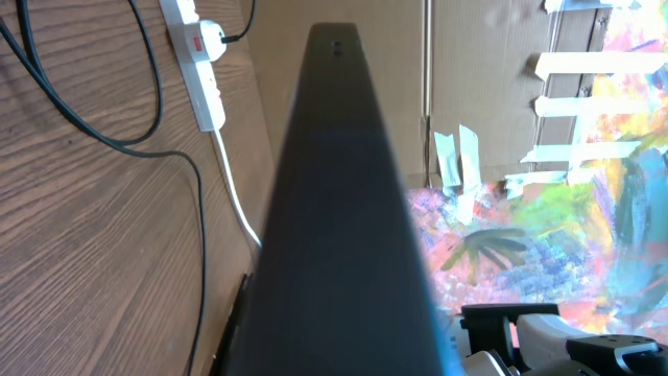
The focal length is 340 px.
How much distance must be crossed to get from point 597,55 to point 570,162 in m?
0.305

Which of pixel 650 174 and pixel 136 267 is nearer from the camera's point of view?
pixel 136 267

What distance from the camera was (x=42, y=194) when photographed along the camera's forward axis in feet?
0.805

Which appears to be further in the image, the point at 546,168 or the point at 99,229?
the point at 546,168

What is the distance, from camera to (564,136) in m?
0.973

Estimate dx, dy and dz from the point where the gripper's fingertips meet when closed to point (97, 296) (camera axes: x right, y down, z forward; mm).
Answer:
(-202, 58, 191)

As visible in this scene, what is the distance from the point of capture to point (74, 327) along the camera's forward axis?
10.30 inches

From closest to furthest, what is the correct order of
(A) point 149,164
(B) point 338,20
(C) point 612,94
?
(A) point 149,164 → (B) point 338,20 → (C) point 612,94

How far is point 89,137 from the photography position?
295 mm

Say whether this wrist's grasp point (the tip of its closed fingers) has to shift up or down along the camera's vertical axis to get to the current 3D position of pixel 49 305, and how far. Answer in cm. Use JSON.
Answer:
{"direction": "down", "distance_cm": 5.1}

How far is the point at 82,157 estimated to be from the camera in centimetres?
28.6

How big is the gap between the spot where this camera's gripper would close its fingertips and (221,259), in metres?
0.499

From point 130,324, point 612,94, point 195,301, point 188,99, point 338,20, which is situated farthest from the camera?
point 612,94

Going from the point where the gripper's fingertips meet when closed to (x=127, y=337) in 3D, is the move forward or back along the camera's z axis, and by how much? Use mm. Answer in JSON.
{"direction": "back", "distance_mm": 30}

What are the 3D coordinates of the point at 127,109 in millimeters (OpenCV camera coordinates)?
(-216, -83, 351)

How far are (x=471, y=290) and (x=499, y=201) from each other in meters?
0.394

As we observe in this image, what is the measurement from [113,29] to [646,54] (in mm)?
1163

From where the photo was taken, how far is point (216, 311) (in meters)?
0.511

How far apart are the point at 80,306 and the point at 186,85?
32.2 centimetres

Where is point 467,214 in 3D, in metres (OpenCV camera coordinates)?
(0.430, 0.085, 1.102)

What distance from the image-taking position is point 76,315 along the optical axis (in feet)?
0.868

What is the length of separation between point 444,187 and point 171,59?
2.738ft

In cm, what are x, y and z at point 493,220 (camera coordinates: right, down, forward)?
(52.2, 10.7, 111.6)

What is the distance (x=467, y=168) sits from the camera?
1018 mm

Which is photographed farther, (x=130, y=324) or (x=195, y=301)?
(x=195, y=301)

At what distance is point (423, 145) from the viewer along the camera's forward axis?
979 millimetres

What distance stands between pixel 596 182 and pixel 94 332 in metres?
1.283
